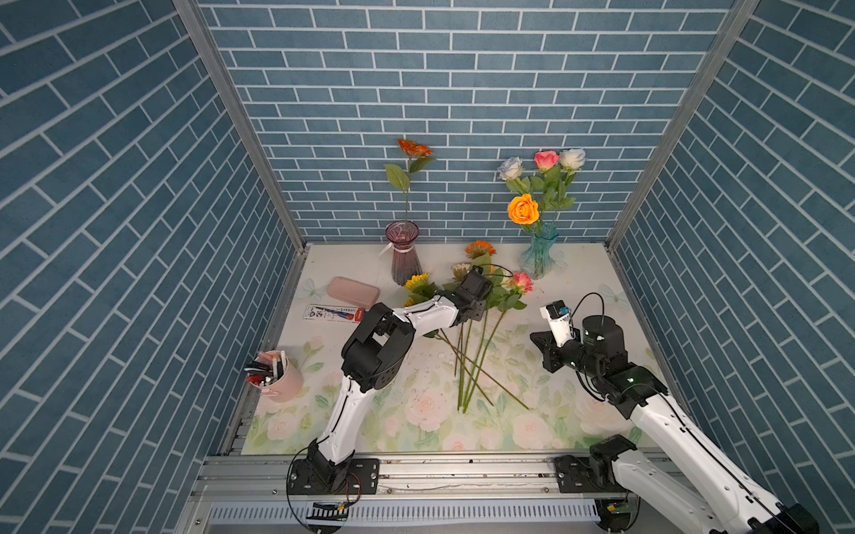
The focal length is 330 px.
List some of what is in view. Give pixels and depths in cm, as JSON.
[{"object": "orange yellow rose", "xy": [522, 209], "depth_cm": 82.7}, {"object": "pink rose tall", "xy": [550, 186], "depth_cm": 97.0}, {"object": "pink pen cup", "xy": [277, 376], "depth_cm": 82.3}, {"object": "pink rose small", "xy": [522, 283], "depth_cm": 107.2}, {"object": "aluminium base rail", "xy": [417, 495], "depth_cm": 73.3}, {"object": "purple glass vase", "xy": [403, 233], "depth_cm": 101.1}]
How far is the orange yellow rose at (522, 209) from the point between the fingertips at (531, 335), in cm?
31.4
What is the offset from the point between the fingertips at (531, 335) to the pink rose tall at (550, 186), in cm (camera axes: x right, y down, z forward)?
10.4, -40.8, 17.5
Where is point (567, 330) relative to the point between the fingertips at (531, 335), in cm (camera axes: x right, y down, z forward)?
4.9, -3.1, -10.5
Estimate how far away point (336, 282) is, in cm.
110.1
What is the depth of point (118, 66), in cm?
56.2
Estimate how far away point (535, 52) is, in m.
0.785
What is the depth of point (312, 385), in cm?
88.9
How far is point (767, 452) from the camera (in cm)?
68.0
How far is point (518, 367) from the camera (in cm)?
92.9
